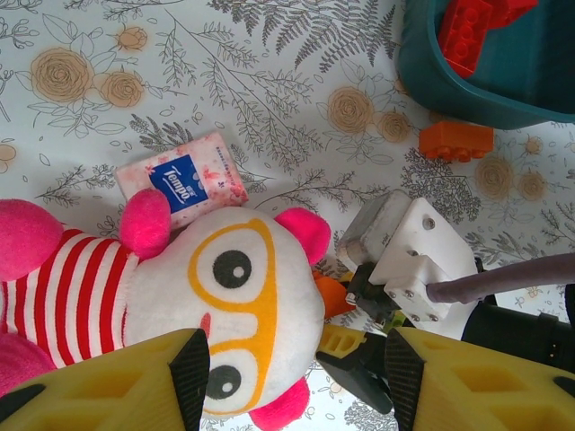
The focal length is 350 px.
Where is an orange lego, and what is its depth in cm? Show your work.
Pixel: (450, 141)
Edge pixels: (419, 137), (493, 146)
Size in pixels = √((493 − 419)² + (146 − 137)²) = 75 px
Actual size ≈ 5.7 cm
Distance = focal length × actual size / size in pixels = 350 × 5.7 / 75 = 26.6 cm
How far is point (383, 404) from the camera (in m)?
0.209
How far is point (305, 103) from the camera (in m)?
0.281
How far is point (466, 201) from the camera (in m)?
0.308
